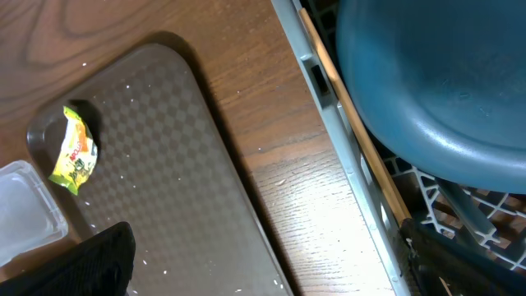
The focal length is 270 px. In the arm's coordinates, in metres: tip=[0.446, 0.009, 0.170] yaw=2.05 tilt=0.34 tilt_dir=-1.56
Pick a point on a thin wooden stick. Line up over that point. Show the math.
Thin wooden stick: at (389, 190)
Going straight down, the gripper lands at: (317, 134)
Error right in the picture ≈ 0.060 m
Error up in the picture ≈ -0.022 m
Picture right, in the arm's axes = (cos(yaw), sin(yaw)) = (cos(2.05), sin(2.05)) = (-0.461, 0.887)
Picture up, in the arm's axes = (-sin(yaw), cos(yaw)) = (-0.887, -0.461)
Move = error right × picture right + error up × picture up = 0.060 × (-0.461, 0.887) + (-0.022) × (-0.887, -0.461) = (-0.008, 0.063) m
Target = tip + move = (0.446, 0.009) + (-0.008, 0.063) = (0.438, 0.072) m
Distance to move = √((-0.008)² + 0.063²) = 0.064 m
Lined up to begin with (within 0.02 m)? 0.064 ≥ 0.02, so no
